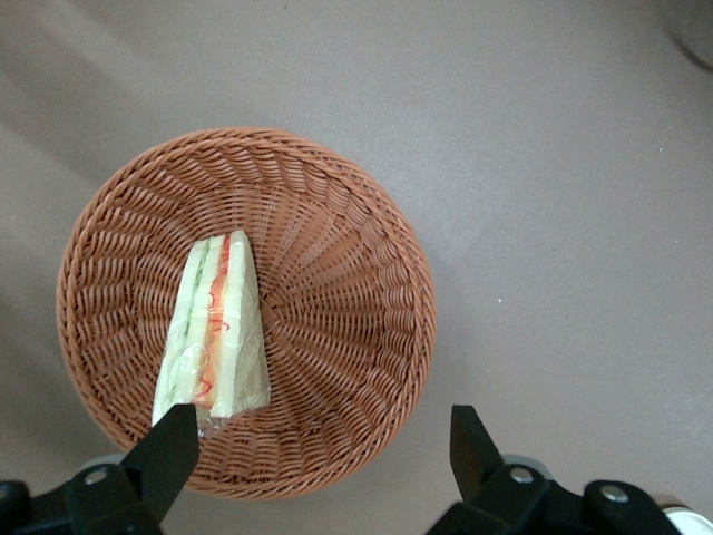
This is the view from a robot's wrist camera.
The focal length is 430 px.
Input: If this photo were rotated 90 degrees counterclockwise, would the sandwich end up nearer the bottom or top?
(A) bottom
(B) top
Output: A
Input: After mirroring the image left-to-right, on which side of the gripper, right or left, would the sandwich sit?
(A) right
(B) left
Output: A
